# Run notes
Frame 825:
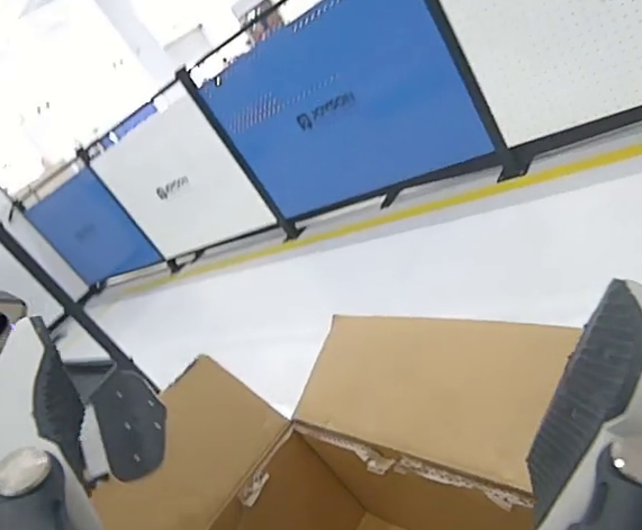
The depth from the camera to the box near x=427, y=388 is 44 centimeters.
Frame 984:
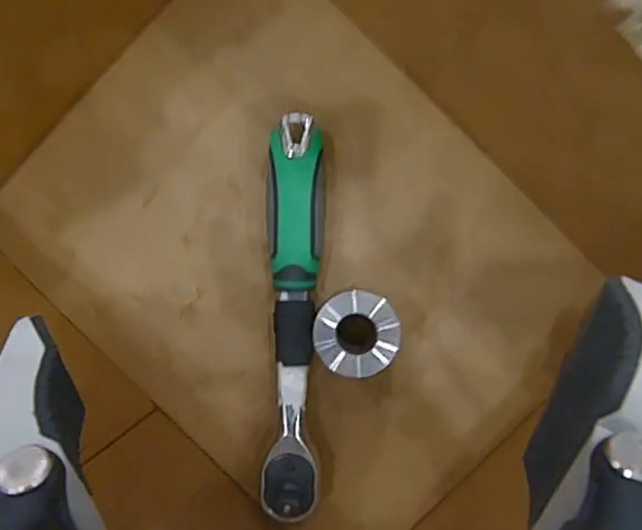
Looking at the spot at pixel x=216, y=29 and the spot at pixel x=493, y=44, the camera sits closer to the spot at pixel x=493, y=44.
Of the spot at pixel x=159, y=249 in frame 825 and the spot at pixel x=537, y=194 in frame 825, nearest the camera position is the spot at pixel x=537, y=194 in frame 825.
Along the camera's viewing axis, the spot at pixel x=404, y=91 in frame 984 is 29 centimeters out.
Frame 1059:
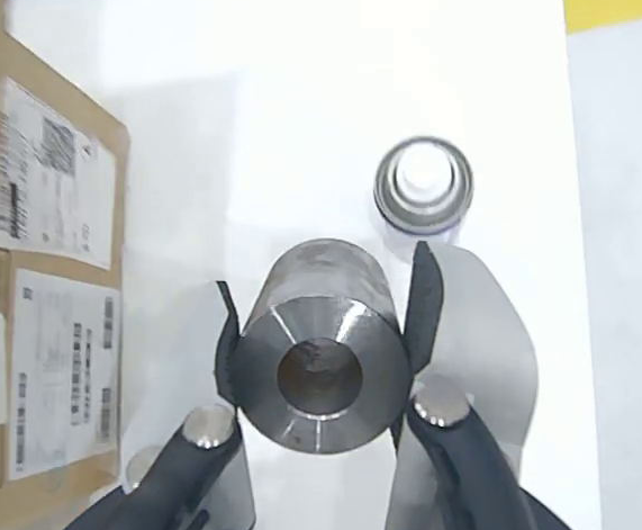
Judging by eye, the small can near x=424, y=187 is 23 centimeters from the camera.
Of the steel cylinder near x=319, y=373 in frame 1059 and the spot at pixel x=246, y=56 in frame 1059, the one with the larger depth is the spot at pixel x=246, y=56 in frame 1059.
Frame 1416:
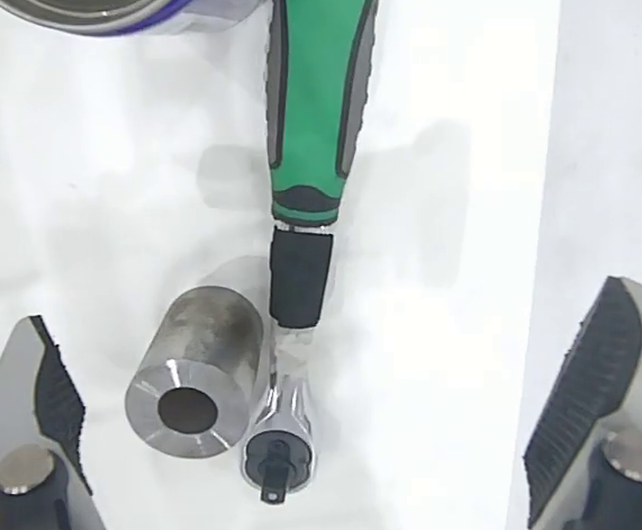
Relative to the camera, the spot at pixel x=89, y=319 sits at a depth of 21 centimeters.
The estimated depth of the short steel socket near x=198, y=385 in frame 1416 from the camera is 16 centimeters.
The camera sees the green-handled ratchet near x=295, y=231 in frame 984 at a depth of 27 centimeters.
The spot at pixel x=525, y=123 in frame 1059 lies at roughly 33 centimeters from the camera.
